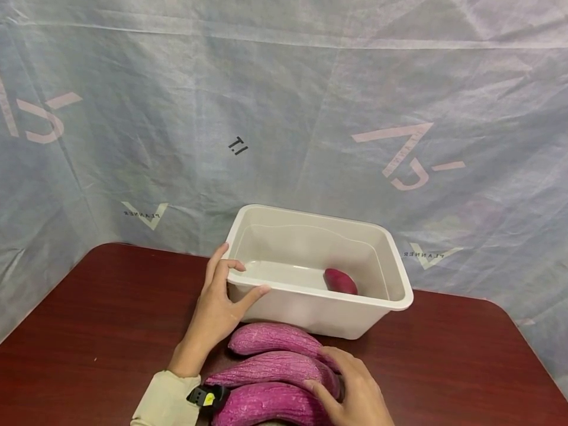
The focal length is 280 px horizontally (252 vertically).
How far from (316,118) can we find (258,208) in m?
0.239

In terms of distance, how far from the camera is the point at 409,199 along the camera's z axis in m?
0.541

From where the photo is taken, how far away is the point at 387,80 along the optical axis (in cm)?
38.0

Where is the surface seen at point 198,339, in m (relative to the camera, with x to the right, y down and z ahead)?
(-0.112, 0.184, 0.365)

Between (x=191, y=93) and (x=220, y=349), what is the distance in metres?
0.479

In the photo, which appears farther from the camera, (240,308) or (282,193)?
(282,193)

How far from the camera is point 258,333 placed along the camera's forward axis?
0.479 m

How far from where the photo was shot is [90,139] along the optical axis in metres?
0.476

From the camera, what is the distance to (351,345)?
55.4cm

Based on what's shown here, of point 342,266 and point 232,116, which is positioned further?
point 342,266

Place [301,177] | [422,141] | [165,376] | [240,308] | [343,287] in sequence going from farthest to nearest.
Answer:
1. [343,287]
2. [301,177]
3. [422,141]
4. [240,308]
5. [165,376]

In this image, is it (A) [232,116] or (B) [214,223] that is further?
(B) [214,223]

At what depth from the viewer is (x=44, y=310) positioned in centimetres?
52.0

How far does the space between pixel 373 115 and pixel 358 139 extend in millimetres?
46

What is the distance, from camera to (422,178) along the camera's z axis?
0.494m

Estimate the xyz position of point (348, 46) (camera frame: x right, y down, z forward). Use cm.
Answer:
(8.0, -23.0, 34.9)

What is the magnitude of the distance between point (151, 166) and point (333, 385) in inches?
19.92

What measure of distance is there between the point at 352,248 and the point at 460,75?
0.401m

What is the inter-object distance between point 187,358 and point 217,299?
0.085 meters

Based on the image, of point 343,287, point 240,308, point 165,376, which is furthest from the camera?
point 343,287

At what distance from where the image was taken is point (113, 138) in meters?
0.472

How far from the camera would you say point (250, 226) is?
618mm

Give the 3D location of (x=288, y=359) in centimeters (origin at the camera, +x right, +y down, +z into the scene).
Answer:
(0.7, 26.1, 44.9)
